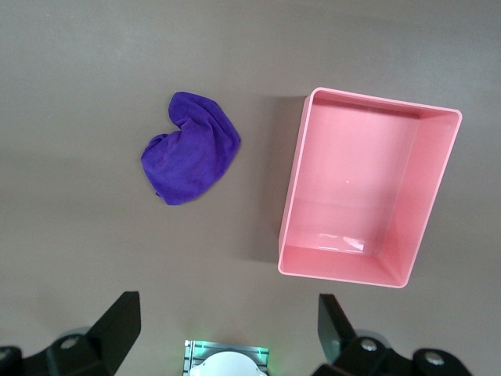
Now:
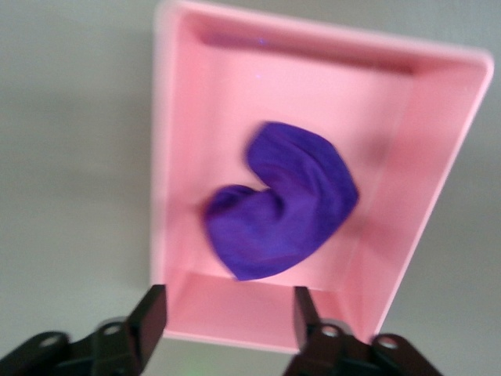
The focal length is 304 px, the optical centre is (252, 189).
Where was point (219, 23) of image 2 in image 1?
[326, 94]
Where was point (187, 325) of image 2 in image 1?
[294, 269]
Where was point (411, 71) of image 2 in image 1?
[418, 116]
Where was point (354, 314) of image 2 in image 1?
[393, 264]
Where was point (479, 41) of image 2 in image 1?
[453, 100]
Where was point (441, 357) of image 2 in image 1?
[449, 306]
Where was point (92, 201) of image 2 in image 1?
[225, 196]
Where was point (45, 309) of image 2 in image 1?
[175, 277]
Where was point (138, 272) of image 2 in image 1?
[246, 246]
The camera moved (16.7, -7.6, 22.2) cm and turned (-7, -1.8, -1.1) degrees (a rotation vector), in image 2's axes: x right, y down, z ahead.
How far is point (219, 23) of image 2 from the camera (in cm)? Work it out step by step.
Same point in image 1: (326, 94)
Lens distortion: small
Without the rotation = (326, 94) rotated by (7, 1.8, 1.1) degrees = (342, 52)
Parallax in x = 342 − 219 = 123 px
Pixels from centre = 342 − 252 = 90 px
Depth = (focal length × move right − pixels from centre × move ahead) / parallax = (304 × 16.7 − 90 × 22.2) / 123 = (5076.8 − 1998) / 123 = 3078.8 / 123 = 25.0 cm
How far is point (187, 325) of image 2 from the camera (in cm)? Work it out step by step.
Same point in image 1: (294, 269)
Lens distortion: small
Without the rotation = (294, 269) rotated by (7, 1.8, 1.1) degrees = (301, 231)
Parallax in x = 301 − 187 = 114 px
Pixels from centre = 301 − 252 = 49 px
Depth = (focal length × move right − pixels from centre × move ahead) / parallax = (304 × 16.7 − 49 × 22.2) / 114 = (5076.8 − 1087.8) / 114 = 3989 / 114 = 35.0 cm
